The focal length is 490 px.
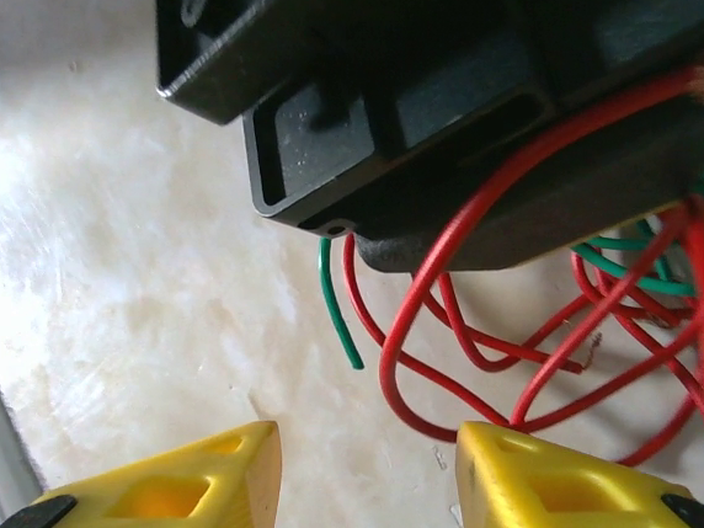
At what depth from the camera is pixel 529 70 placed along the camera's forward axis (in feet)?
0.172

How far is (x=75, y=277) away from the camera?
17.8 centimetres

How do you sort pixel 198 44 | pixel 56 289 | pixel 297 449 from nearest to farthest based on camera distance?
1. pixel 198 44
2. pixel 297 449
3. pixel 56 289

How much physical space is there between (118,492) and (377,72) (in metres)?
0.067

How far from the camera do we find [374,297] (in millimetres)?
152

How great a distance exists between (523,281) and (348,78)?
0.319 ft

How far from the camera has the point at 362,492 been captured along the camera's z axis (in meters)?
0.146

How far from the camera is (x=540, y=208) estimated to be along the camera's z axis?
73 mm

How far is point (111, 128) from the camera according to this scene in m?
0.181

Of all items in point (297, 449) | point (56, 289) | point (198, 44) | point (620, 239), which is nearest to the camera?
point (198, 44)

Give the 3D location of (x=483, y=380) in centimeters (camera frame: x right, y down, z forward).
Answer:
(3.9, 3.4, 14.2)

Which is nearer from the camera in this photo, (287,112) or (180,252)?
(287,112)

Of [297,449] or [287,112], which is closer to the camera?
[287,112]

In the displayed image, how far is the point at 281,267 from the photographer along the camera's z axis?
6.29 inches

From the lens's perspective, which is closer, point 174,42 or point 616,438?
point 174,42

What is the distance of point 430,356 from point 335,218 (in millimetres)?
82

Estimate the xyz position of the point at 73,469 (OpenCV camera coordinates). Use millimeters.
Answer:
(-97, 72, 170)

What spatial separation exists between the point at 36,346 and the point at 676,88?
8.00 inches

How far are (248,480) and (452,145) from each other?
5.5 cm

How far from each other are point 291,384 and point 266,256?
4.2 centimetres

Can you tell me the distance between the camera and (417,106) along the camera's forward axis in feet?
0.200

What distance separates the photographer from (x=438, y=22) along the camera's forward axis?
0.060 m

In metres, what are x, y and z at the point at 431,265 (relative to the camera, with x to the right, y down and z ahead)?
(0.012, 0.000, 0.075)
